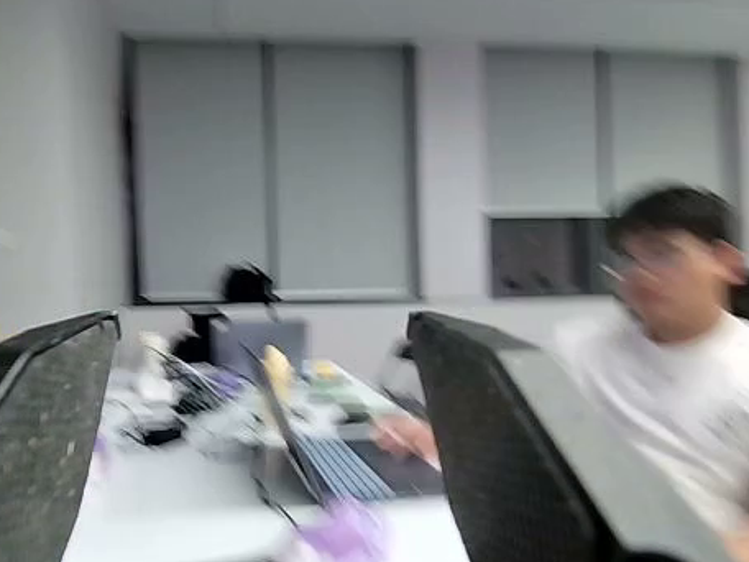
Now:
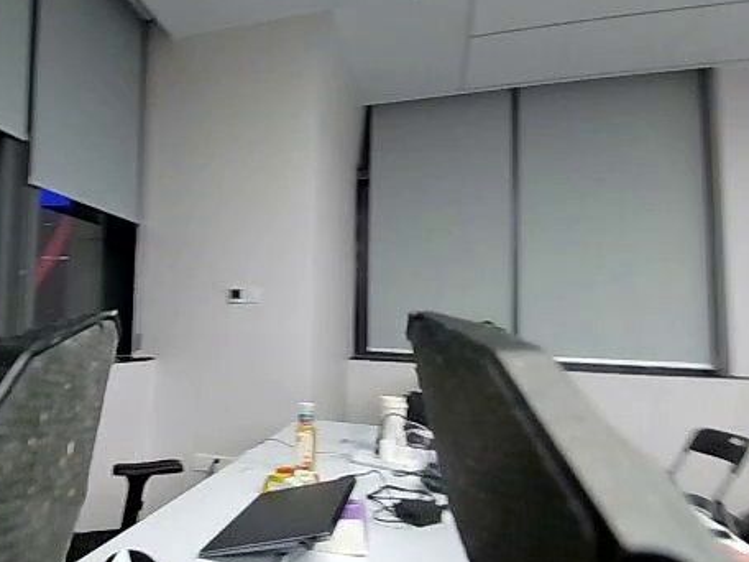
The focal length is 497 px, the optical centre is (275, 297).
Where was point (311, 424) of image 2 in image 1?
hidden
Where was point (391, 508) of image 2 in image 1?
[132, 433]
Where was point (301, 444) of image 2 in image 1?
hidden
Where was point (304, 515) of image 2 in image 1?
hidden
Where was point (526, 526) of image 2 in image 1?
on the gripper
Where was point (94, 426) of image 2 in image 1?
on the gripper
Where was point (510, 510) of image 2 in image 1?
on the gripper
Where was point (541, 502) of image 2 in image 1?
on the gripper
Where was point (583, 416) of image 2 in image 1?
on the gripper
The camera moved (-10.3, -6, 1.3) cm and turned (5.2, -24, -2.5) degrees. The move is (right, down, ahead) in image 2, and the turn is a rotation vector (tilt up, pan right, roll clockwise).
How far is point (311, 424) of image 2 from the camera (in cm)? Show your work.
Same point in image 1: hidden, so can't triangulate
Depth by eye ≈ 128.8 cm
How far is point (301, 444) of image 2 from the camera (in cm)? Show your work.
Same point in image 1: hidden, so can't triangulate
Depth by eye ≈ 126.8 cm
